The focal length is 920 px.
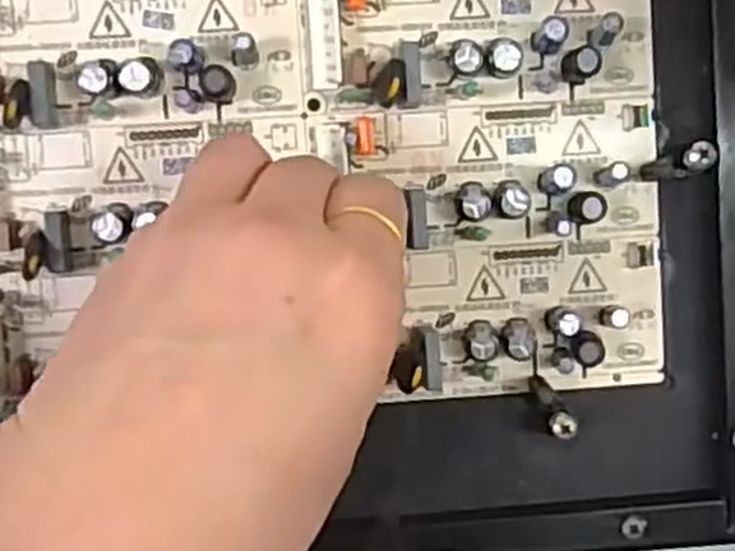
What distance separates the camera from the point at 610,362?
0.933 feet

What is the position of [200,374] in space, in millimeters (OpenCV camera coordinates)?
(-32, 19, 184)

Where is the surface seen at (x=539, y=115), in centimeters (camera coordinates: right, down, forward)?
(5.2, -4.9, 27.7)

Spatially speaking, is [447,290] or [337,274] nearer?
[337,274]

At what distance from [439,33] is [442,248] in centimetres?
6.4

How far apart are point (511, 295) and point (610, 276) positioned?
3.1 centimetres

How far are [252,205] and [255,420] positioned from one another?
0.047 metres

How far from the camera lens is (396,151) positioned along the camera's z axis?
27.8 cm

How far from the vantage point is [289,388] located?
7.25 inches

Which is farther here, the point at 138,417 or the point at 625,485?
the point at 625,485

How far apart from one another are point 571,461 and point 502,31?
0.134m

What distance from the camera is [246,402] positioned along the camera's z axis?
18.2 cm

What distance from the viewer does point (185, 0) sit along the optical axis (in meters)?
0.276

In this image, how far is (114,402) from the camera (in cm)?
18.7

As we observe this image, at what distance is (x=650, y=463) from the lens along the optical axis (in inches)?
11.23

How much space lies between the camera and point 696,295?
28.3 cm

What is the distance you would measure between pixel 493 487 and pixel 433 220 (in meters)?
0.086

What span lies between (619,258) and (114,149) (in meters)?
0.156

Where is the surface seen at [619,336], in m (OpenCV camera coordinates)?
(0.079, 0.019, 0.283)

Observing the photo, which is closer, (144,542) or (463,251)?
(144,542)

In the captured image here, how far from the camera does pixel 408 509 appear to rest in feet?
0.932
